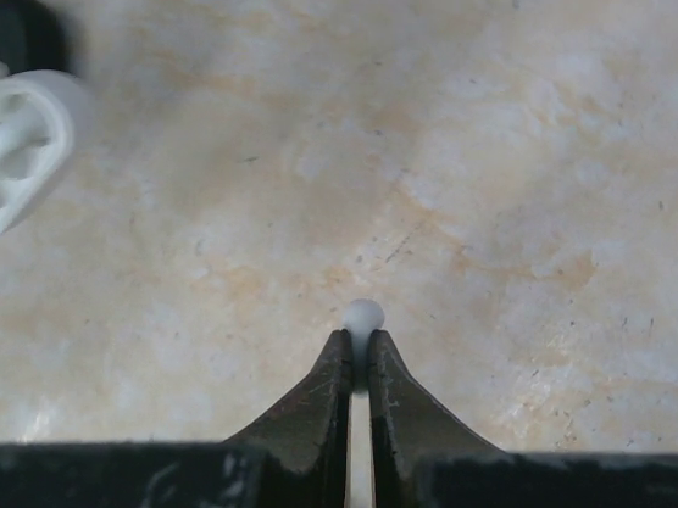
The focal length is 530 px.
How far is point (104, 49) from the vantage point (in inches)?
11.13

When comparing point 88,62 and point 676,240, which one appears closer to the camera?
point 676,240

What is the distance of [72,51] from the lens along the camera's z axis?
287 millimetres

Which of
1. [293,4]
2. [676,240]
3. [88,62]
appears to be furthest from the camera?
[88,62]

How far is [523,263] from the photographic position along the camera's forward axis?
239 millimetres

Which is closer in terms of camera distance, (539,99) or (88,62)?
(539,99)

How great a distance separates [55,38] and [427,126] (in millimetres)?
189

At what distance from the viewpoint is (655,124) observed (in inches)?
8.85

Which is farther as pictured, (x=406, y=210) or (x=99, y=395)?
(x=99, y=395)

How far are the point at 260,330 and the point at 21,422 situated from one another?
15.1 centimetres

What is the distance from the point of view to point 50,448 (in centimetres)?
3.5

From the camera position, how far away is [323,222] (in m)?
0.260

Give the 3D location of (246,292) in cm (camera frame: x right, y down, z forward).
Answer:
(-4.6, 2.0, 27.0)

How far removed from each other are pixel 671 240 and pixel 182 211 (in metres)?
0.234

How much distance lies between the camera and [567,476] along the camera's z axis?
3.2 cm

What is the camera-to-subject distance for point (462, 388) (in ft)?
0.811

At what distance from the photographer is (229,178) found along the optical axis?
270 mm

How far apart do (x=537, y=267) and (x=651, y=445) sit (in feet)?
0.321

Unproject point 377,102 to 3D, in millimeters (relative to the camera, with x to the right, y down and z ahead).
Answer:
(19, -72, 252)

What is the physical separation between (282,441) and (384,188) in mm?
189

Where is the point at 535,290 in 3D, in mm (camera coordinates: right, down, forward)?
(92, 17, 238)

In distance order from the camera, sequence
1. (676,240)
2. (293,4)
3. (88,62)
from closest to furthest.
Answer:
(676,240) < (293,4) < (88,62)

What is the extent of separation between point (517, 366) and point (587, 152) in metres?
0.103
